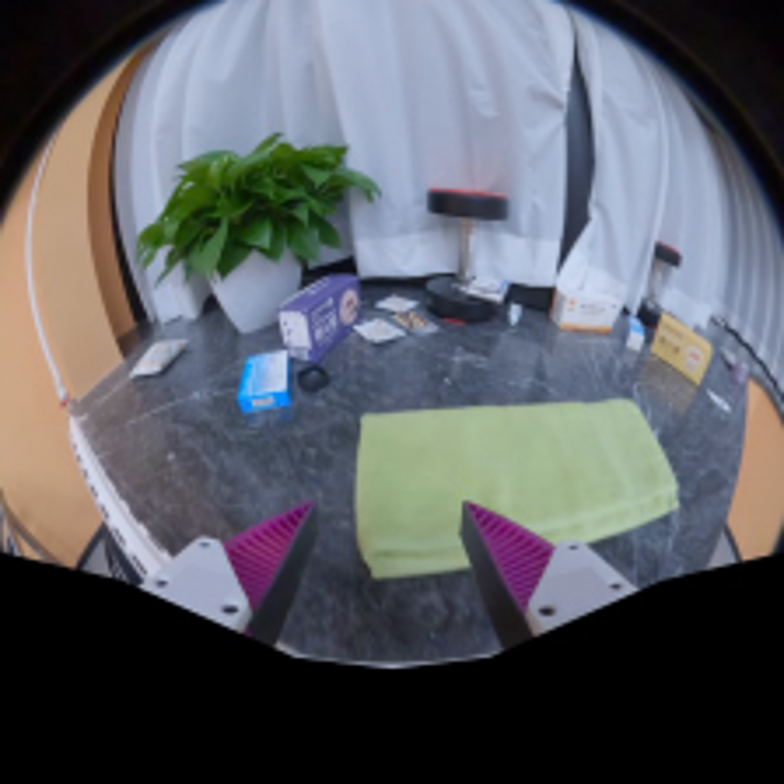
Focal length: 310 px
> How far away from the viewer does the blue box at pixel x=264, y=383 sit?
410 millimetres
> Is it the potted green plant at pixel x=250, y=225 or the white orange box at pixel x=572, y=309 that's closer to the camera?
the potted green plant
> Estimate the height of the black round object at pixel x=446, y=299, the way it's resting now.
56 millimetres
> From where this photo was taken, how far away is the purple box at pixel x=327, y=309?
486 millimetres
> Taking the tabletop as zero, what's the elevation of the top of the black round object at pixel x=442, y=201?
258 millimetres
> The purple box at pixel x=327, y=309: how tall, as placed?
95 millimetres
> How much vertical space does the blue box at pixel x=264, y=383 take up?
28 millimetres
